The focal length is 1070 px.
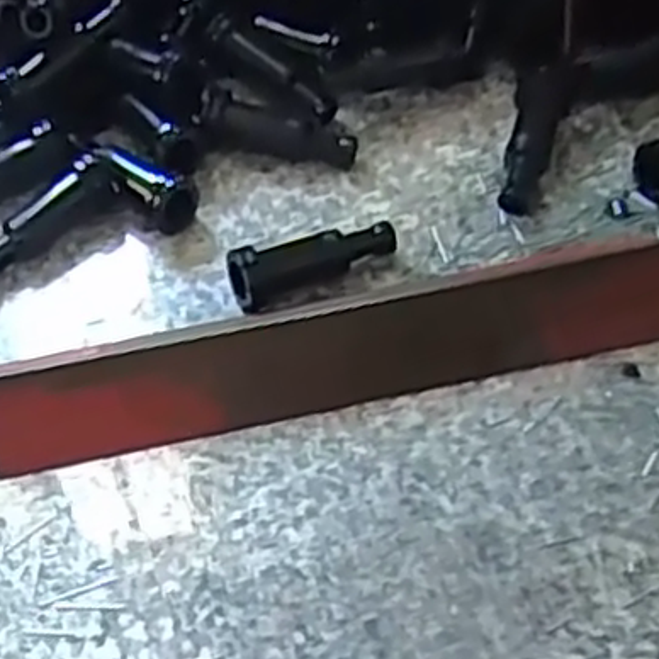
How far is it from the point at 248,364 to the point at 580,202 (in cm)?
16.0

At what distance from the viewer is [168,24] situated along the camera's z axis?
48.9cm

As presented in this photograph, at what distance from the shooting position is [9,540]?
35.9 centimetres

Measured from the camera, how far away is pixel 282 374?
396 millimetres

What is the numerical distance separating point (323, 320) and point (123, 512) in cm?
10.2

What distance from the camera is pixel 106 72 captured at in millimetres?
476

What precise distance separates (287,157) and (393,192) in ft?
0.16

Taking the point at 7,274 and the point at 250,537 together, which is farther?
the point at 7,274

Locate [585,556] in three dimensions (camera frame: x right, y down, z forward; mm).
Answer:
(85, 76, 361)

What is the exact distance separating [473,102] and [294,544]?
9.36 inches

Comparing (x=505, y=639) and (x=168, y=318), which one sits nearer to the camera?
(x=505, y=639)

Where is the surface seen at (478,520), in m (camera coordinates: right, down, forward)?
(0.051, 0.066, 0.368)

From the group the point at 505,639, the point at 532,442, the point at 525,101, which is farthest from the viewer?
the point at 525,101

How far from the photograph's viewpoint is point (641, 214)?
1.487 feet

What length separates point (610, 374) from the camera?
0.41 metres

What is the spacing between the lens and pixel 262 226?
45.3 cm

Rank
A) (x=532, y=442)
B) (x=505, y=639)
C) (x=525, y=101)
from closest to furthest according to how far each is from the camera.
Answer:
1. (x=505, y=639)
2. (x=532, y=442)
3. (x=525, y=101)

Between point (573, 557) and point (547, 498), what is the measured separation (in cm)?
2.4

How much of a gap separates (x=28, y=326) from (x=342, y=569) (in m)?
0.16

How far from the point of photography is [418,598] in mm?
349

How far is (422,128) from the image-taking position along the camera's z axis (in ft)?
1.61

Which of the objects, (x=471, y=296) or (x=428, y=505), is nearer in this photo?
(x=428, y=505)

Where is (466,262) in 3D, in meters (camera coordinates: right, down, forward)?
(0.054, -0.026, 0.442)
